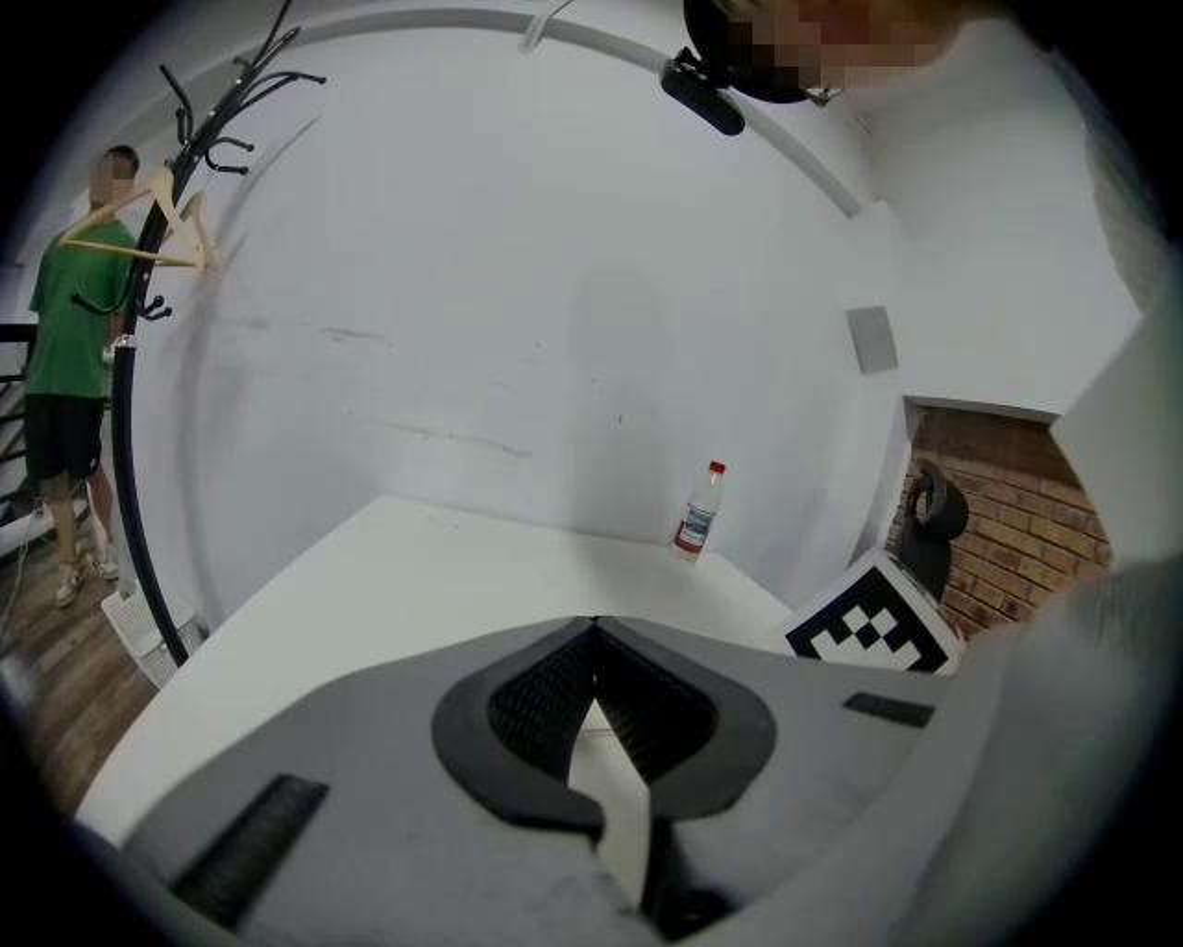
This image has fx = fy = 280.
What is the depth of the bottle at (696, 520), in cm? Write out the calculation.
Actual size ≈ 21.3 cm
Endpoints: (682, 557), (720, 465)
Size in pixels = √((720 - 682)² + (557 - 465)²) = 100 px
Distance = focal length × actual size / size in pixels = 280 × 21.3 / 100 = 59.6 cm
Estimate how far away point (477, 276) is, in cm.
45.9
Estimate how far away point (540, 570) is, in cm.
42.4
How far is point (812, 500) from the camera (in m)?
0.803
